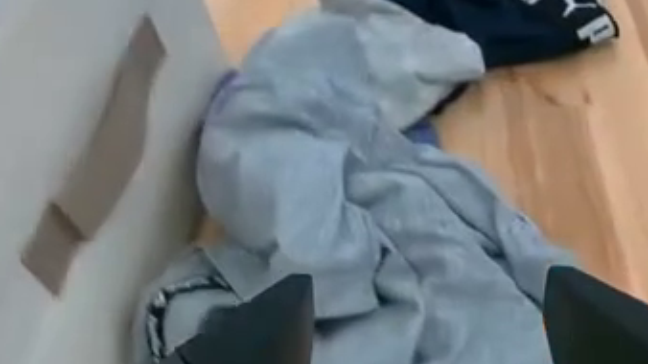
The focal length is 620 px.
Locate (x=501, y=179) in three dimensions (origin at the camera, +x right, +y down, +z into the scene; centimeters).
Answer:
(11.1, -0.2, 38.1)

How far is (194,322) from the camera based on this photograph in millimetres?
279

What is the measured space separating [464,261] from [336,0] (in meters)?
0.232

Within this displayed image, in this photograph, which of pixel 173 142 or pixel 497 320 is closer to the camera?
pixel 497 320

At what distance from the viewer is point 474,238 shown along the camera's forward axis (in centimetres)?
31.4

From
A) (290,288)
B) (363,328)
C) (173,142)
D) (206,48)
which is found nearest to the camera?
(290,288)

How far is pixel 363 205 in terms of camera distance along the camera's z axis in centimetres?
30.0

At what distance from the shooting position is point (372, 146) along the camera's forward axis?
358mm

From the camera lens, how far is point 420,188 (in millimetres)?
308

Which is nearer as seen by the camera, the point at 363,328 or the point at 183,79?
the point at 363,328

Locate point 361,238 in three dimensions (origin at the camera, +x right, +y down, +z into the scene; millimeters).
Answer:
(17, 26, 281)

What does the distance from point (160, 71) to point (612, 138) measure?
0.279 meters

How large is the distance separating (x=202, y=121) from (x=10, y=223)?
17.3 centimetres

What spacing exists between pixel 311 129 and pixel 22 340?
0.566 feet

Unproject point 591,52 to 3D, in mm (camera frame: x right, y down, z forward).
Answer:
(198, -96, 444)

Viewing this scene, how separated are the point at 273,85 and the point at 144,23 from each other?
0.240ft

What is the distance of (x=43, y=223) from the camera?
25.1cm

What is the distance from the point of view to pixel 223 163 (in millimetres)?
315

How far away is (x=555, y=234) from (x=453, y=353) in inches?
4.69

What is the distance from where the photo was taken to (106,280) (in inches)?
11.43

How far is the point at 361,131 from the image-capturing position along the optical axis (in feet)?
1.182

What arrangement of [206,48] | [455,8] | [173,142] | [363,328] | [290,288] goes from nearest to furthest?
1. [290,288]
2. [363,328]
3. [173,142]
4. [206,48]
5. [455,8]

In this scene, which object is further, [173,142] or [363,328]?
[173,142]
